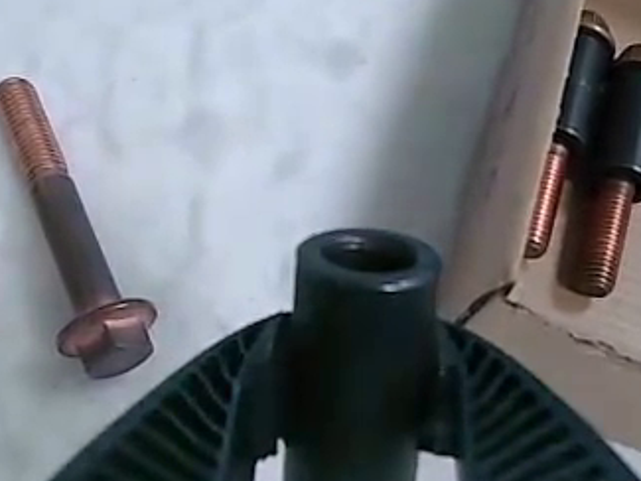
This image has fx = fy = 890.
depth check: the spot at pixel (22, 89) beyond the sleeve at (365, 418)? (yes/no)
yes
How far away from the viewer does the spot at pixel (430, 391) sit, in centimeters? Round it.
12 cm
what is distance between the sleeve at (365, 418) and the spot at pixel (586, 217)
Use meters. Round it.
0.13 m
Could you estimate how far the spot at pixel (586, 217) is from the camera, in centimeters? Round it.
23 cm
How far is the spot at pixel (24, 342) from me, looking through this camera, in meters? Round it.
0.20 m
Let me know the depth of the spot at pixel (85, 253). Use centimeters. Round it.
20 cm
